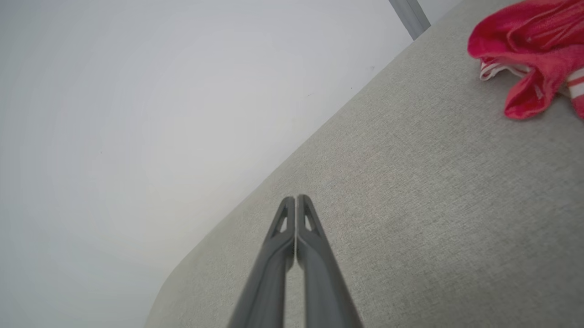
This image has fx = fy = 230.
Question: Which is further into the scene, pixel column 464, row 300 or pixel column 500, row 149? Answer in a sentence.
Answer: Pixel column 500, row 149 is further away.

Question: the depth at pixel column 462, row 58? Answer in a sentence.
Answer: It's 24.0 centimetres away.

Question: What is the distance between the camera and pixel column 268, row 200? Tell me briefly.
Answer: Approximately 38.3 centimetres.

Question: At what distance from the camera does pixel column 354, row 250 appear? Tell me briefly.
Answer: Close to 20.1 centimetres.

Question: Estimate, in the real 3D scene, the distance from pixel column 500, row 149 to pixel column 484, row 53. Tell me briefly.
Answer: Approximately 7.5 centimetres.

